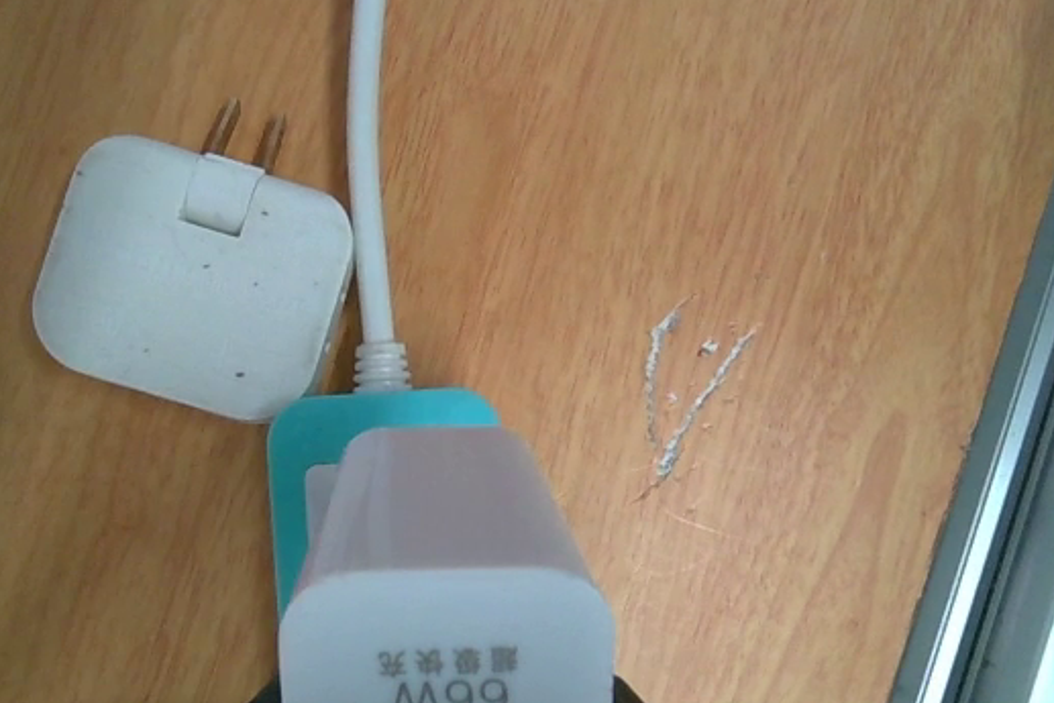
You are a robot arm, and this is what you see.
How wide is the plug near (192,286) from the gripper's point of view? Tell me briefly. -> Measured across, the plug near (192,286) comes to 64 millimetres.
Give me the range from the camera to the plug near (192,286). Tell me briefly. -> Measured from the camera, the plug near (192,286) is 176 millimetres away.
